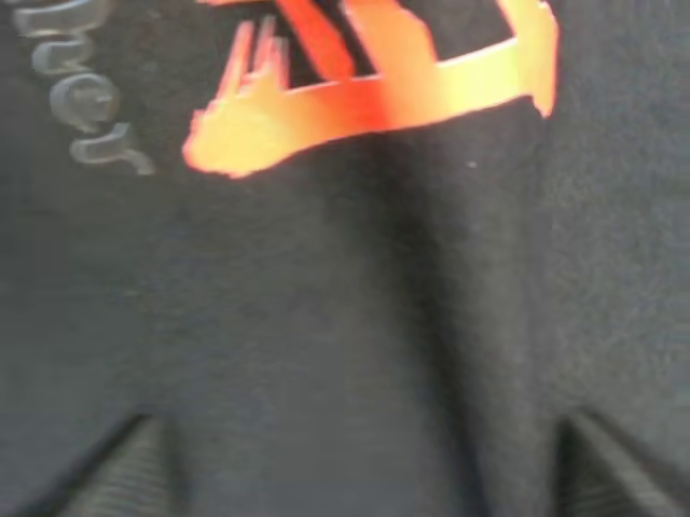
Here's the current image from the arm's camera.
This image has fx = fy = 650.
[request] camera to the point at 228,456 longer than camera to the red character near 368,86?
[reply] Yes
